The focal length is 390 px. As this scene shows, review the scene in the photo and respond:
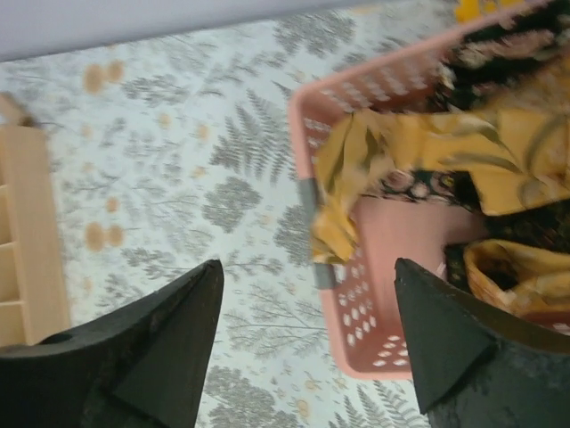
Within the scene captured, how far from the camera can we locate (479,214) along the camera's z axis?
28.9 centimetres

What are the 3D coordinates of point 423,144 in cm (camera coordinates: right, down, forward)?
(8.7, -4.3, 23.6)

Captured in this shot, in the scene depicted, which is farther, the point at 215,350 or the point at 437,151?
the point at 215,350

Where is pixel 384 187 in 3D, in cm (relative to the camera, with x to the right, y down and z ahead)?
(8.1, -2.1, 30.9)

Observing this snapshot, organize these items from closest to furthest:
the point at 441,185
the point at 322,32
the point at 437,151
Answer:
the point at 437,151 < the point at 441,185 < the point at 322,32

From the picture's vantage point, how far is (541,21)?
7.96 inches

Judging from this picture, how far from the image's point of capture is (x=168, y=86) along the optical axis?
0.446m

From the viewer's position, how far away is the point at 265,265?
392mm

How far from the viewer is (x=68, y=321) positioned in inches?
21.43

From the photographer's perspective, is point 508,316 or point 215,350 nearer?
point 508,316

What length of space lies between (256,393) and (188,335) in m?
0.326

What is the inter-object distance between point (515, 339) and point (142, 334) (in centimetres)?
7.5

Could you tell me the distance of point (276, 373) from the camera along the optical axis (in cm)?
39.0

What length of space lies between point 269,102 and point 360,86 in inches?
5.06

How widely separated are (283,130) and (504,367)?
332mm

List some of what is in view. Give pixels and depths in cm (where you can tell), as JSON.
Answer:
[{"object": "ties", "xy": [508, 143]}, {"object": "basket", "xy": [356, 312], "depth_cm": 29.3}]

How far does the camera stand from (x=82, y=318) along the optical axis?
53.6cm

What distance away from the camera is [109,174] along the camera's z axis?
1.633 feet
